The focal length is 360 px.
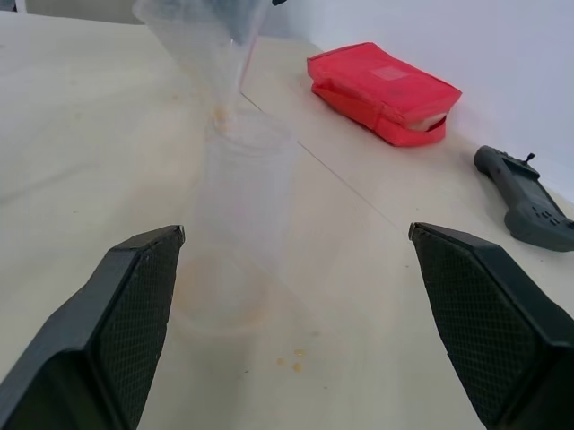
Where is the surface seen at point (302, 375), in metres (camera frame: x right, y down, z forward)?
(0.014, 0.109, 0.235)

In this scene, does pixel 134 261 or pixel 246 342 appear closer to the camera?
pixel 134 261

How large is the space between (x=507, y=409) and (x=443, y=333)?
21 mm

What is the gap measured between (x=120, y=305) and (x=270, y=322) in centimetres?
21.2

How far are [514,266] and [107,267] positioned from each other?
0.08 m

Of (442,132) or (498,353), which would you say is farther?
(442,132)

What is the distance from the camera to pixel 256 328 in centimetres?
25.6

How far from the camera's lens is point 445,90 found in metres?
0.65

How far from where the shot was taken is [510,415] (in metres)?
0.06

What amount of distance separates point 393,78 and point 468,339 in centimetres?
65.0

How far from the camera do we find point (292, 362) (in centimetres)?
24.2

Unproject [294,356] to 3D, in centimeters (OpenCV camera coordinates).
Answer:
(0.9, 10.0, 24.6)

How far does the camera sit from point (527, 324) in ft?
0.19

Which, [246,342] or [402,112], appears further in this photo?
[402,112]

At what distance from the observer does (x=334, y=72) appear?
2.038 feet

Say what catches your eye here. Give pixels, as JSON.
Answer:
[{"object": "translucent whitish tapering plastic bottle", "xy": [235, 229]}]

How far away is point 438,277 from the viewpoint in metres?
0.09

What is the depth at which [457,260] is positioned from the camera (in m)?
0.08
